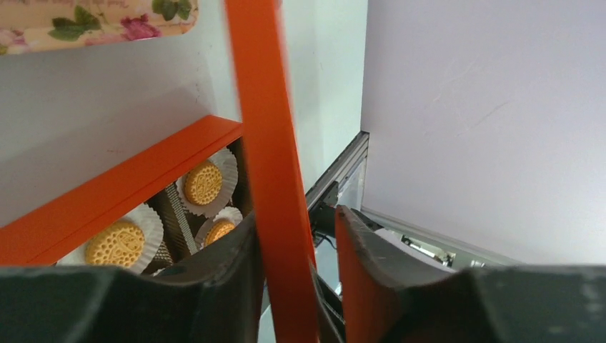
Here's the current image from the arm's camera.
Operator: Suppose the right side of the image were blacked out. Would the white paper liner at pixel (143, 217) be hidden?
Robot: no
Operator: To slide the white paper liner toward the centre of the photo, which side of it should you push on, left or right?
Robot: left
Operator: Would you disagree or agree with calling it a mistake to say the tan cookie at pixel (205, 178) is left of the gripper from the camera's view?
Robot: disagree
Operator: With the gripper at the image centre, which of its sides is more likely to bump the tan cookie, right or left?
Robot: left
